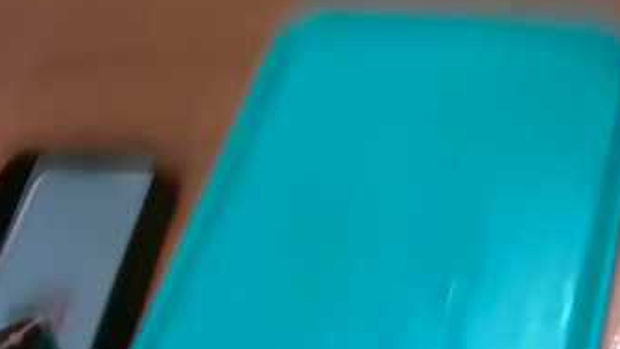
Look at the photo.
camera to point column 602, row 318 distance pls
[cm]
33.9 cm, roughly.
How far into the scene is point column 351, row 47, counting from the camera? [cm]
The camera is 50.9 cm from point column 351, row 47.
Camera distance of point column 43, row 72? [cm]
Estimated at 69.0 cm.
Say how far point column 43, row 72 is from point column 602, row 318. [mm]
I get 619 mm.
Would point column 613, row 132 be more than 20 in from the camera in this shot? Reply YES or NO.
NO
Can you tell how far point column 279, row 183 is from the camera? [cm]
Maybe 47.9 cm.
